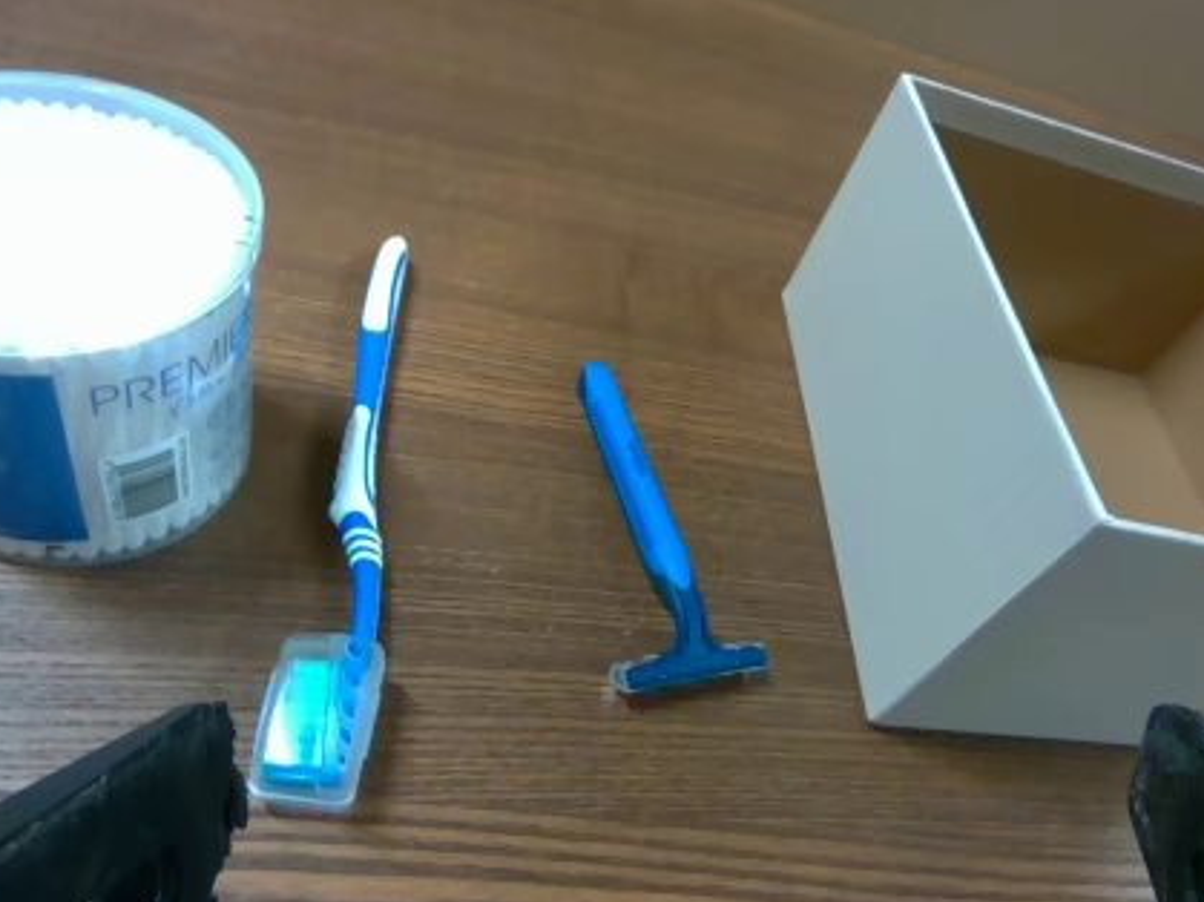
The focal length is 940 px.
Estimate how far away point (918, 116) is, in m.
0.297
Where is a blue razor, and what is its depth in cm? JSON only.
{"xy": [699, 662], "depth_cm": 25.1}
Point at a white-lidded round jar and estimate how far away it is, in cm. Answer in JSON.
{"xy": [15, 208], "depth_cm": 18.5}
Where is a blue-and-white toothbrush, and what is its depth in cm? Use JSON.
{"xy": [323, 705], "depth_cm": 20.9}
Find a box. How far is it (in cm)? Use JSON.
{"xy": [1185, 501], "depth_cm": 38.6}
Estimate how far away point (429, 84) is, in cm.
40.0
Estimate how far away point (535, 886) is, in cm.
20.9
